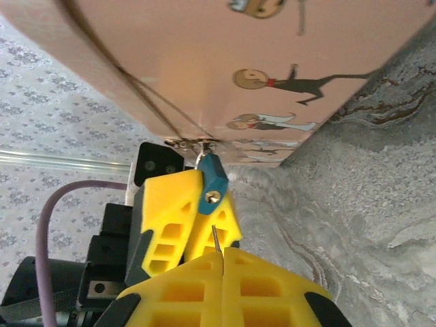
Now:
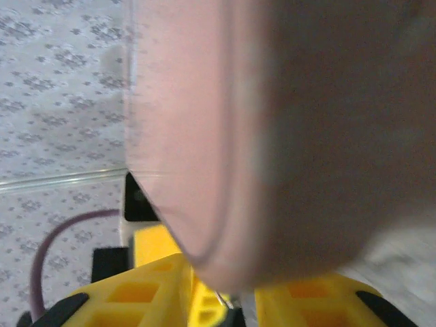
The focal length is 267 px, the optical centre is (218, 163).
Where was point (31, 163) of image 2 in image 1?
[63, 141]
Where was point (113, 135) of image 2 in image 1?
[143, 132]
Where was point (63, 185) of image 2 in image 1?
[83, 169]
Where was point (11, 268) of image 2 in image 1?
[18, 235]
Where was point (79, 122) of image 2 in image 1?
[118, 113]
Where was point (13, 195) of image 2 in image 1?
[37, 168]
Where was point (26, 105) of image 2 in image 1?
[78, 87]
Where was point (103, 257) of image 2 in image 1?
moved
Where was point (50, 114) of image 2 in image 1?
[95, 100]
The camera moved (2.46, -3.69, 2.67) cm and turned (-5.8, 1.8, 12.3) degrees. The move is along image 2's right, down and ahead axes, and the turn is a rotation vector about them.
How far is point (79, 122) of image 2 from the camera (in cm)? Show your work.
In image 1: (118, 113)
Lens distortion: small
Corrected for the turn = (118, 113) rotated by (5.8, -1.8, -12.3) degrees = (95, 108)
Parallax in x = 95 - 79 = 16 px
Pixels from centre = 95 - 218 = -123 px
Depth = (focal length · move right - pixels from centre · move ahead) / parallax = (267 · 2.46 - (-123) · 2.67) / 16 = (656.82 - (-328.41)) / 16 = 985.23 / 16 = 61.6 cm
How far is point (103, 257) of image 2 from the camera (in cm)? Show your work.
In image 1: it moved, so can't triangulate
Depth by eye ≈ 17.3 cm
